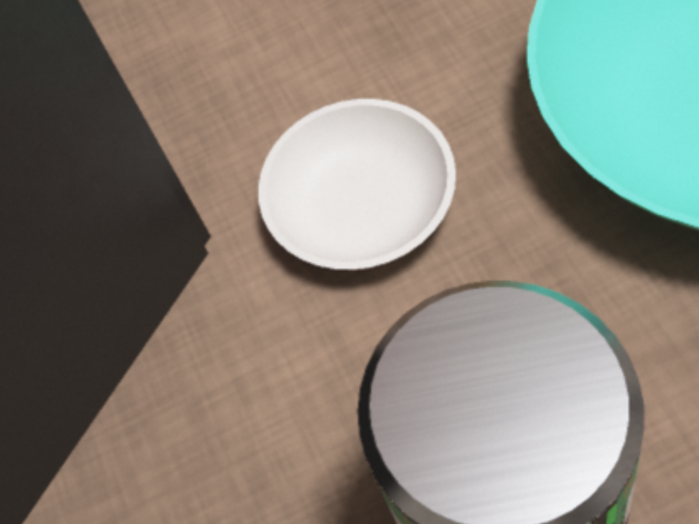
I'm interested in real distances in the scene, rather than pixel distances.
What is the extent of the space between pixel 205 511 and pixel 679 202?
20.8 cm

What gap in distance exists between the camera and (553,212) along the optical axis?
438mm

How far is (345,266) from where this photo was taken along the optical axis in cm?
42.1

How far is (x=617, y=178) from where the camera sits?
0.413m

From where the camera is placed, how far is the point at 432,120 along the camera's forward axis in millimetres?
468

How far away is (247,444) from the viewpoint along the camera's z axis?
0.414m

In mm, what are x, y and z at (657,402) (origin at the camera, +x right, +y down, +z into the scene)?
(108, 49, 397)

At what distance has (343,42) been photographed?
0.496 metres

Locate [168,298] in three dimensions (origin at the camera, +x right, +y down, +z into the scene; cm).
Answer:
(-7.3, 1.5, 44.2)

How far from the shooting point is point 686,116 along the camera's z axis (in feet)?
1.456

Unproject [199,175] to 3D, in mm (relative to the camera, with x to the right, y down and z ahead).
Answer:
(-65, -37, 475)

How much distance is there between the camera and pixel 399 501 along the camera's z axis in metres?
0.286

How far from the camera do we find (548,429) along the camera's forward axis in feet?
0.935

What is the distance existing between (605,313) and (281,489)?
13.6 cm
